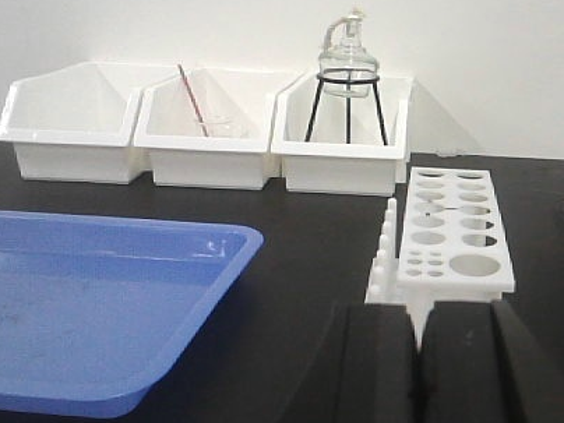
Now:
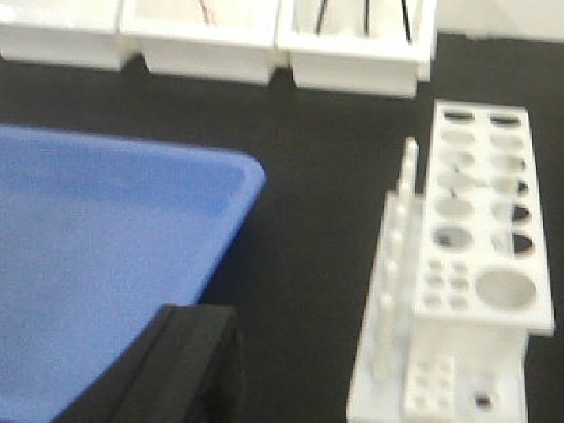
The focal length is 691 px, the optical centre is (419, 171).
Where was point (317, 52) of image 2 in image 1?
[306, 154]
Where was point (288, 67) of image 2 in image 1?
[280, 176]
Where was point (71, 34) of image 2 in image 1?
[88, 151]
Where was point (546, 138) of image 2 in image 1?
[512, 222]
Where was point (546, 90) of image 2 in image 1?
[510, 189]
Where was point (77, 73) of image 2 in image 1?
[89, 185]
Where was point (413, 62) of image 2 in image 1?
[391, 160]
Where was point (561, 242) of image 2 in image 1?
[529, 287]
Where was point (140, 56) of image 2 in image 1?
[148, 171]
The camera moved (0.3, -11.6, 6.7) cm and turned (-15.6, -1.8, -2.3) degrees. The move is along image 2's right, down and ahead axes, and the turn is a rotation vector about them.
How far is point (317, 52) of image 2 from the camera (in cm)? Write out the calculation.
In image 1: (306, 154)
Lens distortion: small
Without the rotation = (306, 154) rotated by (15.6, 1.8, 2.3) degrees = (328, -44)
Disparity in y = -44 - 52 = -96 px
Pixels from centre = -44 - 171 = -215 px
Depth = (focal length × move down - pixels from centre × move ahead) / disparity = (691 × (-11.6) - (-215) × 6.7) / (-96) = (-8015.6 - (-1440.5)) / (-96) = -6575.1 / (-96) = 68.5 cm
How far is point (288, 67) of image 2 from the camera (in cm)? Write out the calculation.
In image 1: (280, 176)
Lens distortion: small
Without the rotation = (280, 176) rotated by (15.6, 1.8, 2.3) degrees = (302, -21)
Disparity in y = -21 - 67 = -88 px
Pixels from centre = -21 - 171 = -192 px
Depth = (focal length × move down - pixels from centre × move ahead) / disparity = (691 × (-11.6) - (-192) × 6.7) / (-88) = (-8015.6 - (-1286.4)) / (-88) = -6729.2 / (-88) = 76.5 cm
